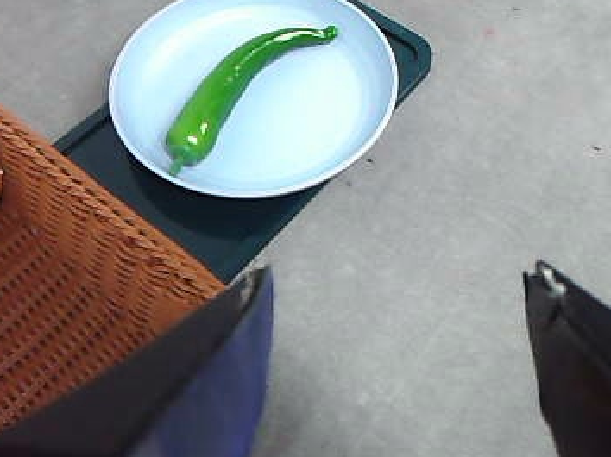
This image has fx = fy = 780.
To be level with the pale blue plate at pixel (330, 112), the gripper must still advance 42.4 cm.
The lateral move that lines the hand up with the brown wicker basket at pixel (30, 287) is 22.1 cm to the left.
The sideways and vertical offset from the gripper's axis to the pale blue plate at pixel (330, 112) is 5.3 cm to the left and 11.5 cm down.
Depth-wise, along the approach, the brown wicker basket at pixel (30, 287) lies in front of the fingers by 29.2 cm.
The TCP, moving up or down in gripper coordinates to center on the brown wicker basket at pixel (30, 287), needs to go 17.9 cm down.
